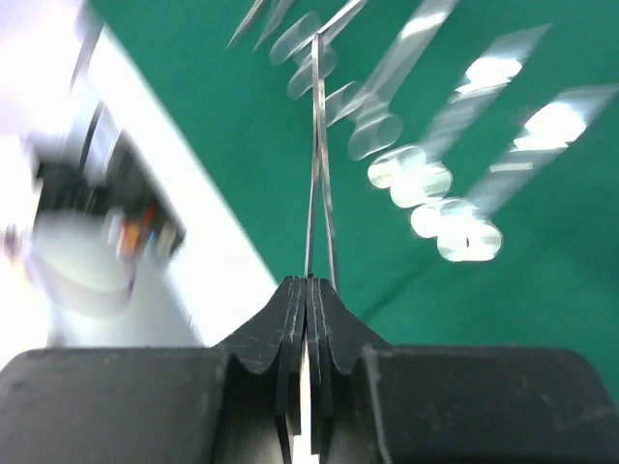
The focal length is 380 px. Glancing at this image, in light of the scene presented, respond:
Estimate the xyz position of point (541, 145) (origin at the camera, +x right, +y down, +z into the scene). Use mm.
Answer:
(153, -56, 247)

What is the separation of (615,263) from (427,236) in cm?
11.7

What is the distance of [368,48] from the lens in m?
0.316

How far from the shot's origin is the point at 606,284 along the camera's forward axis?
23.1cm

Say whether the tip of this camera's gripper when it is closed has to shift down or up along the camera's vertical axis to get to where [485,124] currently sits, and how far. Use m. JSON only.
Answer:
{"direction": "up", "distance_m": 0.094}

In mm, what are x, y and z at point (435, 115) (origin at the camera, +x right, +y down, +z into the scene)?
(97, -87, 287)

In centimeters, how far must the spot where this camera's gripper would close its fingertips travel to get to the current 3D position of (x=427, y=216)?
17.9

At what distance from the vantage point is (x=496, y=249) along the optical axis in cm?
26.8

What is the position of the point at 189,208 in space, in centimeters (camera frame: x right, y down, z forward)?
(-15.1, -2.9, 48.7)

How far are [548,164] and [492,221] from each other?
5.0cm

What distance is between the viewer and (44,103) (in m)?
0.679

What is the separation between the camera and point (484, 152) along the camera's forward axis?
10.58 inches

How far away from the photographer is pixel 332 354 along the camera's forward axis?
71 millimetres

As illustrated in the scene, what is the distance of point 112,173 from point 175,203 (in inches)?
3.26

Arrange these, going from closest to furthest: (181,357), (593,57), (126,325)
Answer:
(181,357) < (593,57) < (126,325)

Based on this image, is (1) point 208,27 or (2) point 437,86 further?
(1) point 208,27

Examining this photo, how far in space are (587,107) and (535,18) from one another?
0.067 meters

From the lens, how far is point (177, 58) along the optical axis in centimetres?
47.3

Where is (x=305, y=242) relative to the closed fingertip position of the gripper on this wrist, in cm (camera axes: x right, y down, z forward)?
(0.1, -0.8, 22.5)

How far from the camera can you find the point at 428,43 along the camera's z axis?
0.937 feet

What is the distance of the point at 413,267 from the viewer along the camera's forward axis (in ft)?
1.008

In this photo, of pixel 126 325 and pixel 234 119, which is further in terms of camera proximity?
pixel 126 325

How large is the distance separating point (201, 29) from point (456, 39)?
30.1cm

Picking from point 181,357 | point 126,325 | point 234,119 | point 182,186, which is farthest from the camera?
point 126,325

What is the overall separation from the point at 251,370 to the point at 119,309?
66.8 centimetres

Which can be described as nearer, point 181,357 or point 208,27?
point 181,357

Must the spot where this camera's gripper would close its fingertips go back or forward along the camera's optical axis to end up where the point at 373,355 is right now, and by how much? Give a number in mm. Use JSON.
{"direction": "back", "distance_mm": 111}
